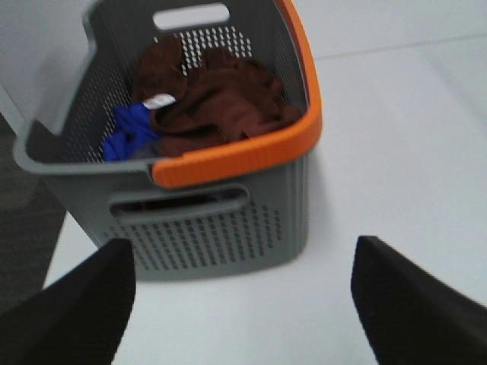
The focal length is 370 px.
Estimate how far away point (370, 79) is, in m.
0.66
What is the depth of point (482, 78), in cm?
62.5
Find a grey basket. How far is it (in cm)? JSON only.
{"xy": [229, 228], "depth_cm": 36.0}
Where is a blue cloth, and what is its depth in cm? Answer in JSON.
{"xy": [129, 134], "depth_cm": 49.6}
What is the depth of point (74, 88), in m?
0.44
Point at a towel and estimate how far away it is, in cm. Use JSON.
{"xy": [221, 103], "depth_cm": 49.1}
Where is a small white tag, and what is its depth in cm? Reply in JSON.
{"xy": [158, 100], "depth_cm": 46.7}
